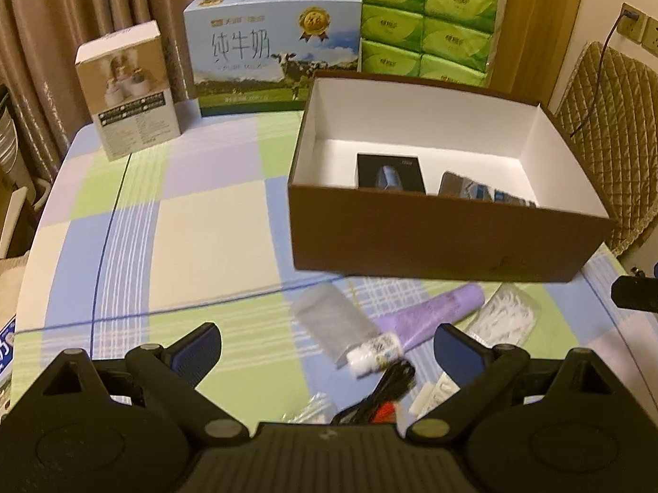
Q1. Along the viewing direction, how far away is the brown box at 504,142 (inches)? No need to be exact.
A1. 19

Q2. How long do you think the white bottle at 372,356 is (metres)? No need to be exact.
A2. 0.05

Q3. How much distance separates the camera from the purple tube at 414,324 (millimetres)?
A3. 323

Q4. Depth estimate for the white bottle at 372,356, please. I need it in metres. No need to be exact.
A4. 0.29

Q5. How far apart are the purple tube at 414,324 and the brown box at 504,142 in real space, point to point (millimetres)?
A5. 349

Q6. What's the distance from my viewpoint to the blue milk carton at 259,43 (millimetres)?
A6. 479

